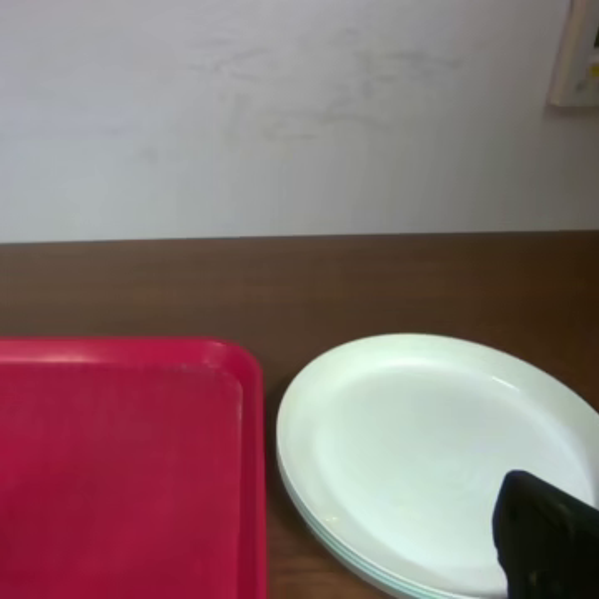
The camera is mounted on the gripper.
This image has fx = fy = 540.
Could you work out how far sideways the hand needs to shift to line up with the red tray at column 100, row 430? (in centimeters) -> Left by 8.9 cm.
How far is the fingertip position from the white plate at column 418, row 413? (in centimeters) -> 28.4 cm.
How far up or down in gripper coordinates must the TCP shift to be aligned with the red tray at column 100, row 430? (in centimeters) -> Down by 15.3 cm.
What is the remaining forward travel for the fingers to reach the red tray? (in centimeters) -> 21.1 cm.
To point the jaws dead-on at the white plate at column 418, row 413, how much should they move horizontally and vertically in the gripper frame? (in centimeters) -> Right by 11.8 cm, down by 14.2 cm.
